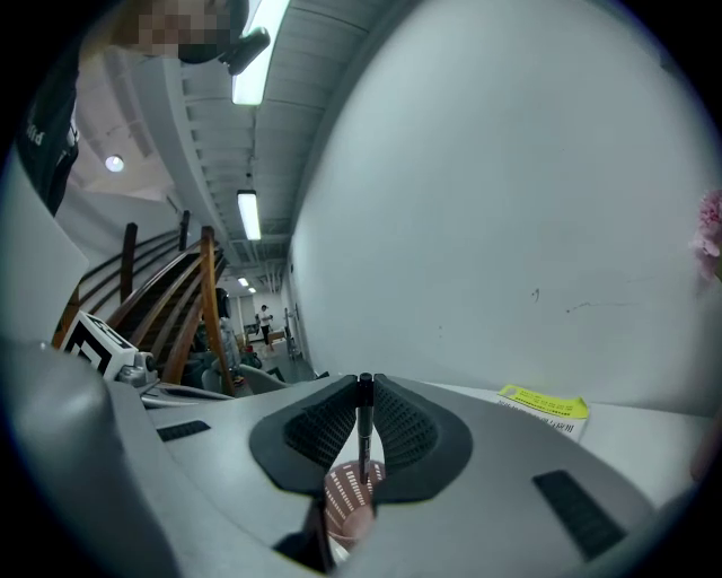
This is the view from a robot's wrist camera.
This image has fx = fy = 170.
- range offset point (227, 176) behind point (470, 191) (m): 1.147
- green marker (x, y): not in this picture
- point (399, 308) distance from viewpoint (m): 0.591
